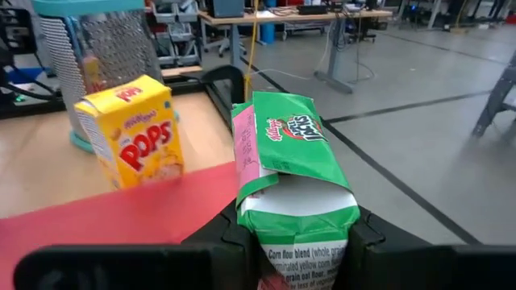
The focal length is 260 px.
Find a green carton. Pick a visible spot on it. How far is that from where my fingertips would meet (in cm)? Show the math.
Where the fingertips would meet: at (284, 191), depth ≈ 10.9 cm
Green carton: at (296, 202), depth ≈ 7.1 cm
Forward = object depth - fingertip depth = 7.1 - 10.9 = -3.8 cm
Right of the fingertips ≈ 0.0 cm
Down from the fingertips ≈ -0.3 cm
Straight-line distance = √(forward² + right² + down²) = √((-3.8)² + 0.0² + (-0.3)²) = 3.8 cm
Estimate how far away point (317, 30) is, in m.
5.312
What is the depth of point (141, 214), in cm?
23.0
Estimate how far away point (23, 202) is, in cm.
29.1
